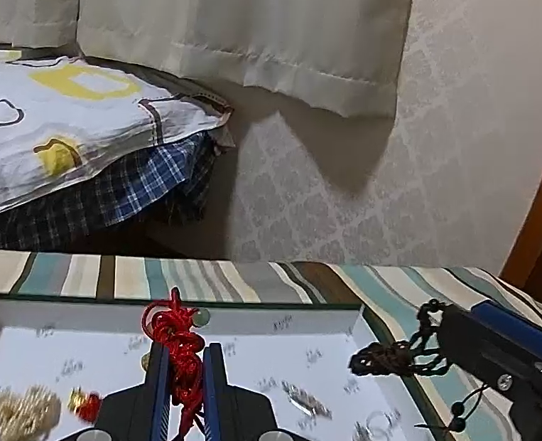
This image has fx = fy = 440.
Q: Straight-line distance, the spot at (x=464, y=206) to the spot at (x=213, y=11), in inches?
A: The distance is about 26.4 in.
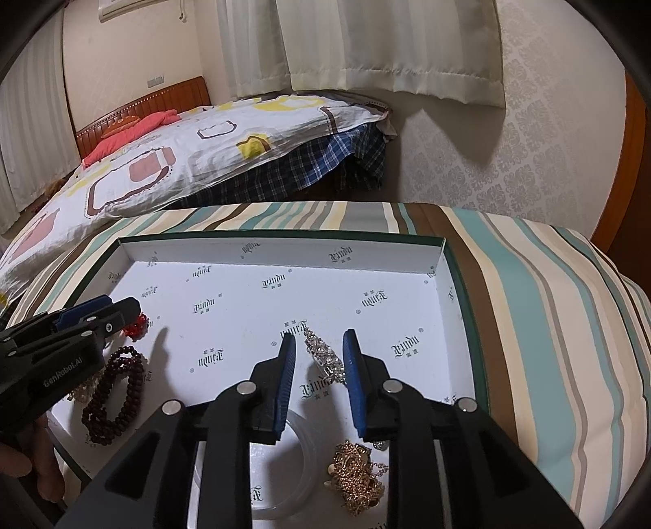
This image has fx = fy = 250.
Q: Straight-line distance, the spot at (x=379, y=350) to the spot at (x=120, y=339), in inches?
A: The distance is about 8.3 in.
